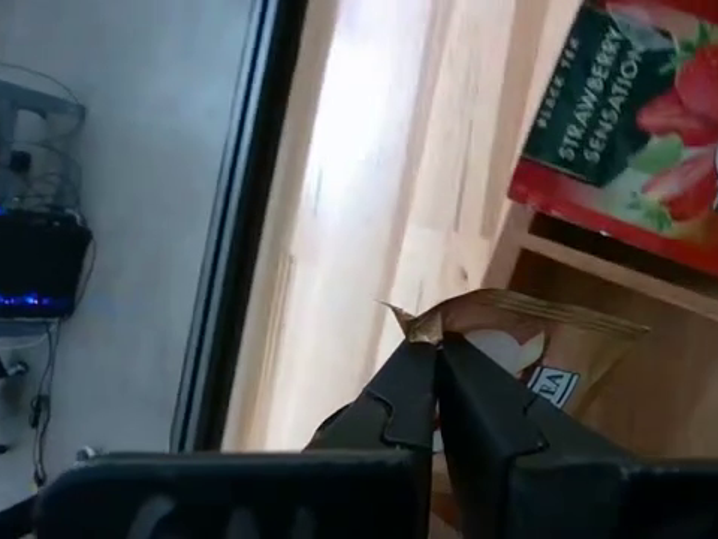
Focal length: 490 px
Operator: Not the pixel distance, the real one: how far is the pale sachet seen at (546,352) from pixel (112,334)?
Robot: 94.9 in
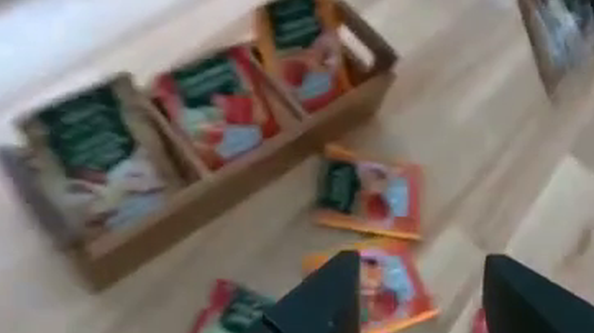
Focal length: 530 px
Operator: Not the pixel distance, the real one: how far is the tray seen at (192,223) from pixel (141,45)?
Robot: 6.1 in
